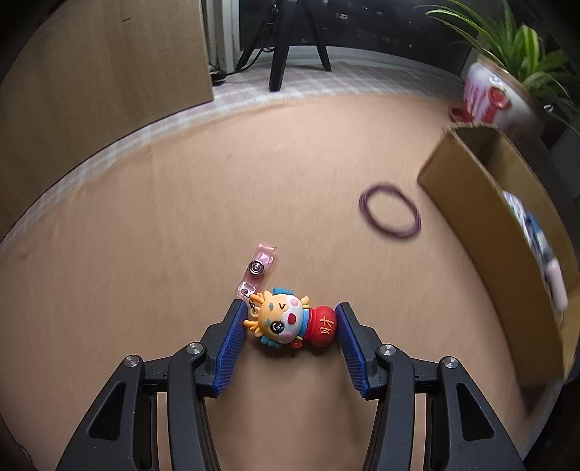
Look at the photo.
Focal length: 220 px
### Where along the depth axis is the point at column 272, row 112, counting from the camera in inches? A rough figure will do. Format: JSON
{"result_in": 8}

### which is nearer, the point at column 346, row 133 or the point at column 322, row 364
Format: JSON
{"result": "point at column 322, row 364"}

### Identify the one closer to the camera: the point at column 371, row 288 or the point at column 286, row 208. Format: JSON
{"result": "point at column 371, row 288"}

